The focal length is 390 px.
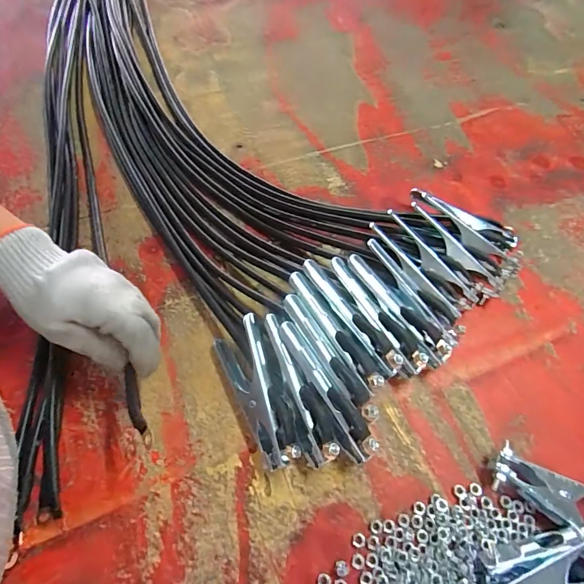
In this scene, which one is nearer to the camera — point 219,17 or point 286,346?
point 286,346

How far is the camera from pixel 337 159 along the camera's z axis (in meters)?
0.555

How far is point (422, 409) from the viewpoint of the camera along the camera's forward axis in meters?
0.390

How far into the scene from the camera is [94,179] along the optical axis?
20.12 inches

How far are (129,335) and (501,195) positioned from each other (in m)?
0.502

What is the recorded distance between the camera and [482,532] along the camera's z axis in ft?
1.096

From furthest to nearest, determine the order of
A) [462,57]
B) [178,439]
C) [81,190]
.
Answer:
[462,57] > [81,190] > [178,439]

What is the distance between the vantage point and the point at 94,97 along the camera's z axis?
57.9 cm

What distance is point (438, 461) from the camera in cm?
36.5

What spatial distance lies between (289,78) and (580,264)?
1.637 ft

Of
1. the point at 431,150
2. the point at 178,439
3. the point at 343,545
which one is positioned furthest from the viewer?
the point at 431,150

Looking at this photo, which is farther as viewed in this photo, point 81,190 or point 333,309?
point 81,190

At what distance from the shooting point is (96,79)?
59.7 centimetres

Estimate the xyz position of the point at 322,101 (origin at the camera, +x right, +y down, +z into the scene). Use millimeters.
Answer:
(48, -297, 610)

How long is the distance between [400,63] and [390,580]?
72.0cm

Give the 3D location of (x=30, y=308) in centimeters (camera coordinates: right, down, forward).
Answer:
(-20.4, 1.3, 30.5)

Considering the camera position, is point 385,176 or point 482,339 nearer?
point 482,339

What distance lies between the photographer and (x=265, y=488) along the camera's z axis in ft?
1.146

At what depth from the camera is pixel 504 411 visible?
0.392 meters

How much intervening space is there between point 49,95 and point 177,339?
1.535 ft

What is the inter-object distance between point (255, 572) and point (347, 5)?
0.909 m

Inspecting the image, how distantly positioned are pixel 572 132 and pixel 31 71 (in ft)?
2.806

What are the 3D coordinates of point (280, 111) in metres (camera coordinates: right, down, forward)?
(-0.018, -0.275, 0.596)
